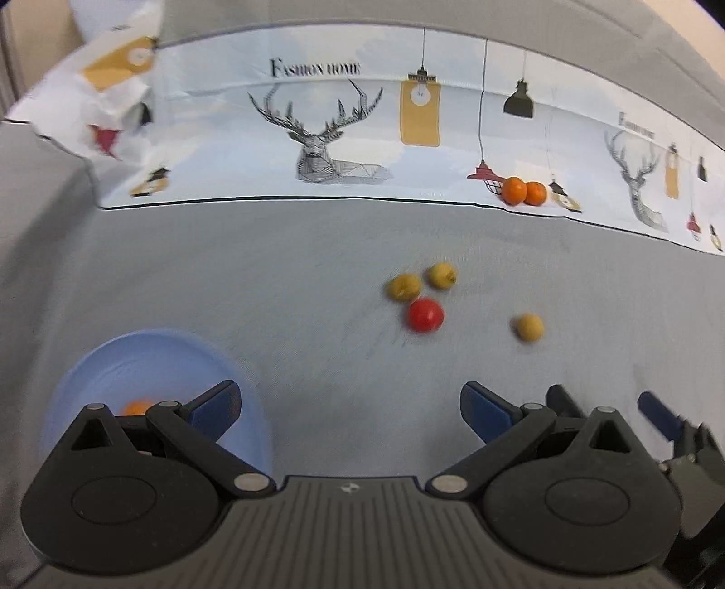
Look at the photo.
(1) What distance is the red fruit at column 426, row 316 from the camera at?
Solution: 28.1 centimetres.
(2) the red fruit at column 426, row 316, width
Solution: 3.2 centimetres.
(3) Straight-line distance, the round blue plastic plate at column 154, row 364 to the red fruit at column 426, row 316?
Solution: 23.0 centimetres.
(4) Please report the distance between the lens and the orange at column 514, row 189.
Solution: 39.0 centimetres.
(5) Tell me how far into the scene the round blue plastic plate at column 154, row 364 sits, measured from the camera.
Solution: 23.5 centimetres.
